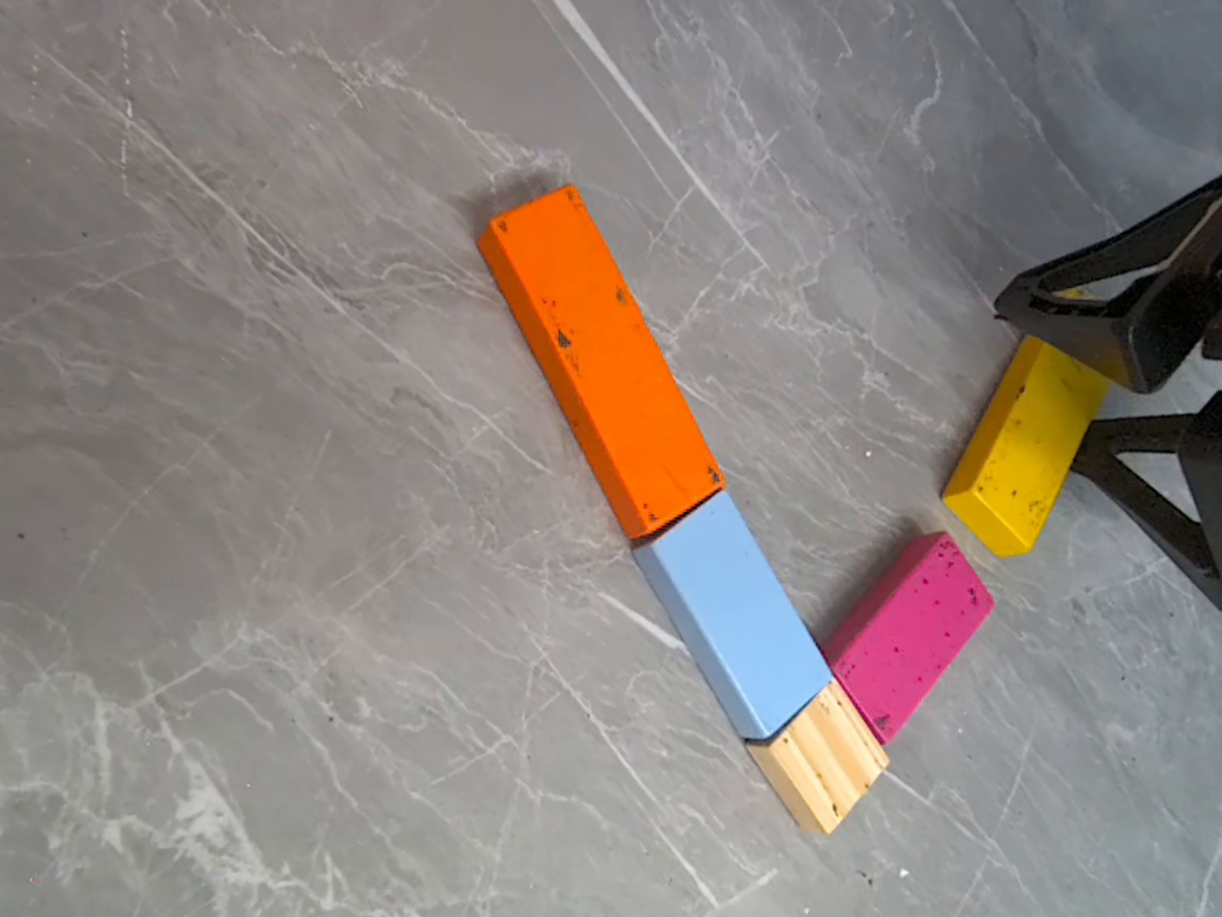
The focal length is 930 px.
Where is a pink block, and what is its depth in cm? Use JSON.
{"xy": [893, 650], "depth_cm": 27.3}
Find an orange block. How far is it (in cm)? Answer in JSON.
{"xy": [544, 243], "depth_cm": 24.8}
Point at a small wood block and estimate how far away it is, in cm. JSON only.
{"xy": [819, 764], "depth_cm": 25.9}
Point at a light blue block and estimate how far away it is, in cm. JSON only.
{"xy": [709, 576], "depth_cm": 25.3}
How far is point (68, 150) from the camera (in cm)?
22.0
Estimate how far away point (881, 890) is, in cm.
27.8
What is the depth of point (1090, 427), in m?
0.33
